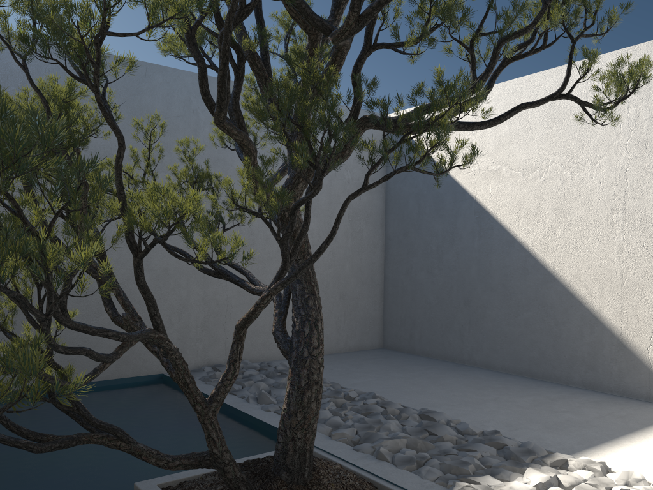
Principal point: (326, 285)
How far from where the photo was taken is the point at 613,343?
4555 mm

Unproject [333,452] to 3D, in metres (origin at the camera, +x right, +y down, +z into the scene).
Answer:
(0.04, 0.92, 3.12)

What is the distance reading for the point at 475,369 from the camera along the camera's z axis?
5545mm

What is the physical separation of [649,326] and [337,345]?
312 cm

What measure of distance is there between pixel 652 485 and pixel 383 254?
4316 mm

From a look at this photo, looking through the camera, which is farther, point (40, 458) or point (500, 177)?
point (500, 177)

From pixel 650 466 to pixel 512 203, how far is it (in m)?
2.87

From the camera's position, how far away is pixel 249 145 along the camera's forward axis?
2.13 metres

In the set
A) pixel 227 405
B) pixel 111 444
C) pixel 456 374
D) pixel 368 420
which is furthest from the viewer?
pixel 456 374

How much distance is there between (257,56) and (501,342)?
3.98 metres

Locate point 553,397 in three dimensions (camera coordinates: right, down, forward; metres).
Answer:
(1.80, 0.88, 4.46)

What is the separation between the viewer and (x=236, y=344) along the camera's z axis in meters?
2.18

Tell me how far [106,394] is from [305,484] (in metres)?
2.67

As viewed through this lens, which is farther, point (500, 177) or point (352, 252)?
point (352, 252)

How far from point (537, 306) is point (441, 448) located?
2.39 metres

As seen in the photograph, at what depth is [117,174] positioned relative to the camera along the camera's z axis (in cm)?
150

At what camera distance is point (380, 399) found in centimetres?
419

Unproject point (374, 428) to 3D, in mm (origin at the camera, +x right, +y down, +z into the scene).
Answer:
(295, 872, 3455)

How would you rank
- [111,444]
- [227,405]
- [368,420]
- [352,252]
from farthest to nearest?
[352,252] → [227,405] → [368,420] → [111,444]

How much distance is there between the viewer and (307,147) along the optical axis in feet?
5.73

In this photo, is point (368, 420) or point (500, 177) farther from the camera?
point (500, 177)

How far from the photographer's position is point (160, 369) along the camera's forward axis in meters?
5.12

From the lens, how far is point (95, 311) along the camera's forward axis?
4.76m
